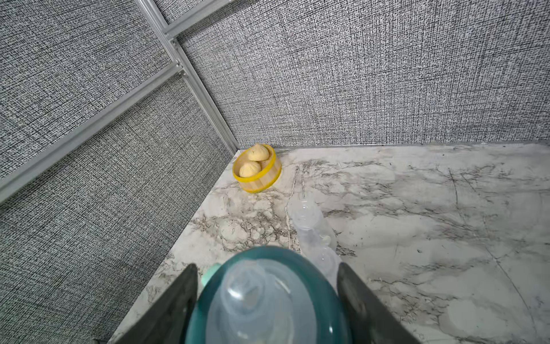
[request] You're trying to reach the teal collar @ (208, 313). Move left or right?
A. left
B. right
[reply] A
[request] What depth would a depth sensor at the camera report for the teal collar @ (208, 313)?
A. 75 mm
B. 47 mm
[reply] A
